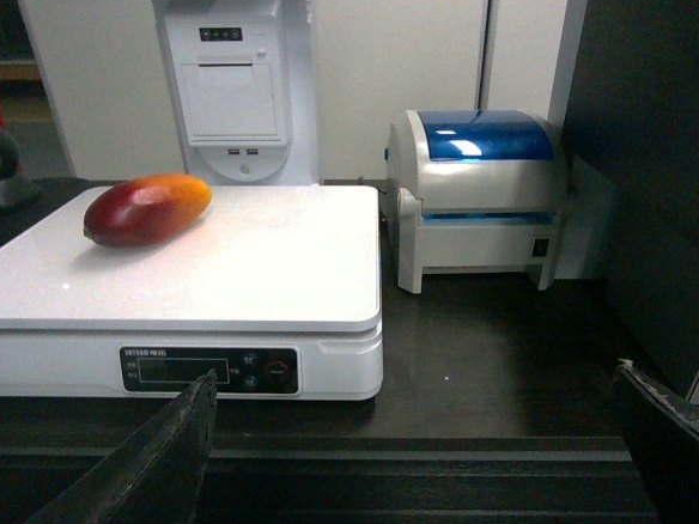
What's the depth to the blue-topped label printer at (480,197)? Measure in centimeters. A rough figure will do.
48 cm.
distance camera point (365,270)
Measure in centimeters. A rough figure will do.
41 cm.
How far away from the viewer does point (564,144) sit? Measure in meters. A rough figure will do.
0.50 m.
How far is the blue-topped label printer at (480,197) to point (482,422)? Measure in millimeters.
222 mm.
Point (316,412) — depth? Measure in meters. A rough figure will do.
0.38 m.
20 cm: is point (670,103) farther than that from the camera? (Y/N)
Y.
